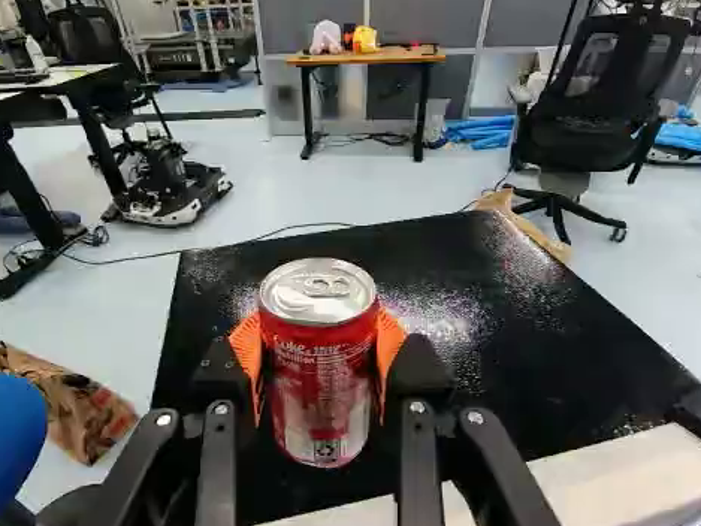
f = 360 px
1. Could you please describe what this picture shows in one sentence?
A gripper with orange fingertips holds a red drink can above a black surface, with desks, office chairs and equipment in the room behind it.
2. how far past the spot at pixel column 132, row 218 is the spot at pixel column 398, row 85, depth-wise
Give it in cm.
Just about 99 centimetres.
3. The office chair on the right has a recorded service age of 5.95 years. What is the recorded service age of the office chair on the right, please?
5.95 years
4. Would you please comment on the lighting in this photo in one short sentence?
The scene is brightly lit, with some glare on the shiny black surface.
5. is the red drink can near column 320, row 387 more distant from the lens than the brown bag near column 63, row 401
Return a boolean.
False
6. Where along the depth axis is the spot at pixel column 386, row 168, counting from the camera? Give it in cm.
Around 267 centimetres.
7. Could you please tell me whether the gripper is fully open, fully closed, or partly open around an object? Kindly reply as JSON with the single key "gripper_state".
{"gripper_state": "partly open around an object"}
